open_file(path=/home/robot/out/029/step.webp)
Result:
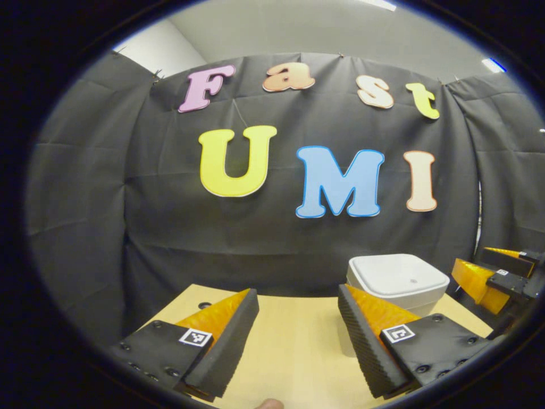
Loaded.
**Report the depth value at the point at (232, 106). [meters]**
0.745 meters

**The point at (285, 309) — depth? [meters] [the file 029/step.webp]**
0.575 meters

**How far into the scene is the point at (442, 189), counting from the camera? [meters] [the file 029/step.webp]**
0.572 meters

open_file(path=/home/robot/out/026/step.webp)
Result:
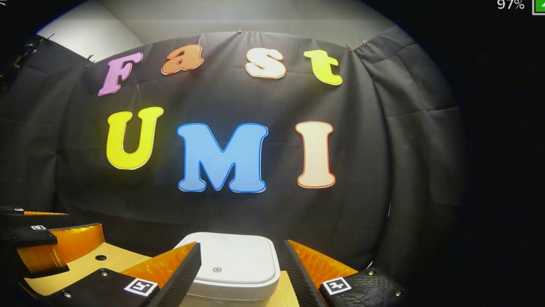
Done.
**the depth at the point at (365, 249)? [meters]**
0.611 meters

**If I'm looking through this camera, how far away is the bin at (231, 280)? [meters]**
0.181 meters

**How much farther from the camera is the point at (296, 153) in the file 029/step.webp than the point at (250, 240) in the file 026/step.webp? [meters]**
0.366 meters

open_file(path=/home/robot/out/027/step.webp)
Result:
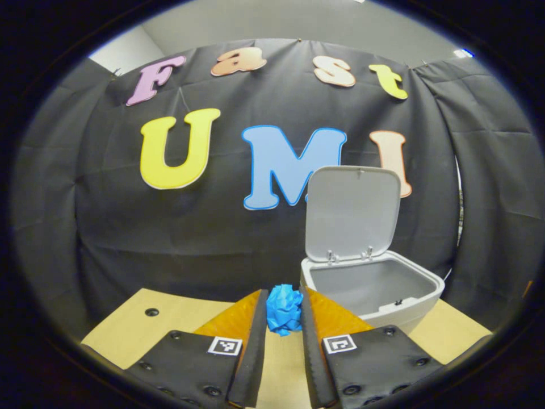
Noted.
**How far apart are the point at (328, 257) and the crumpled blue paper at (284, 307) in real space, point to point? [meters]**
0.252 meters

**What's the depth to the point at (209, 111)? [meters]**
0.577 meters

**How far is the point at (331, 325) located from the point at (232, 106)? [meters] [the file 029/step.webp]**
1.106 meters

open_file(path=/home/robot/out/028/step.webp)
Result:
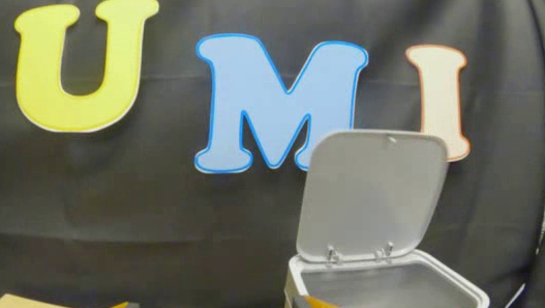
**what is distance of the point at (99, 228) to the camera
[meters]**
0.624 meters

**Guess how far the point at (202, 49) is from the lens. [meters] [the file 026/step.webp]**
0.630 meters

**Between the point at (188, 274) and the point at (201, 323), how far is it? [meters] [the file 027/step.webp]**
0.226 meters

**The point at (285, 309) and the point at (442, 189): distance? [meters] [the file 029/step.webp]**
0.923 meters

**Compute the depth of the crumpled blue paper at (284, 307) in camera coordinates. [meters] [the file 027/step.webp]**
0.105 meters

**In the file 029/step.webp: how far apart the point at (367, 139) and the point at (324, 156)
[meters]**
0.216 meters

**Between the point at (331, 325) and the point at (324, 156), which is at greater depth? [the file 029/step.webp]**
the point at (324, 156)

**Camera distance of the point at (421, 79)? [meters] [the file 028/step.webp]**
0.714 meters

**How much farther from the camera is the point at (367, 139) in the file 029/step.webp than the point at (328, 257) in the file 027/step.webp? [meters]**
0.315 meters

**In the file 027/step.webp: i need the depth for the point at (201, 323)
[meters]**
0.412 meters

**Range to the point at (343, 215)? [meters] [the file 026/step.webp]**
0.660 meters

